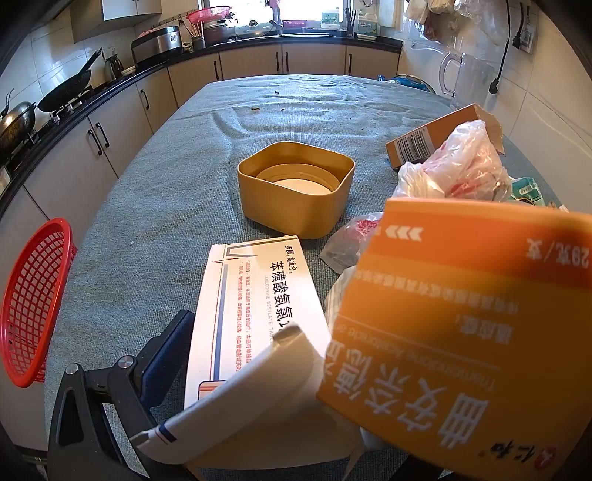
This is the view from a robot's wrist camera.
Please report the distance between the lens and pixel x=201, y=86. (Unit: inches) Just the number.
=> 43
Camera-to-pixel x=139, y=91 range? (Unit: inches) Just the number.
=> 30
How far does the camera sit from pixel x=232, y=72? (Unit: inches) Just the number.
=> 41
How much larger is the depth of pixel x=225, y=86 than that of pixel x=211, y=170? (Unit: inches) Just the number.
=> 7
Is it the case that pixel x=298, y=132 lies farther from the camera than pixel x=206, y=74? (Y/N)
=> N
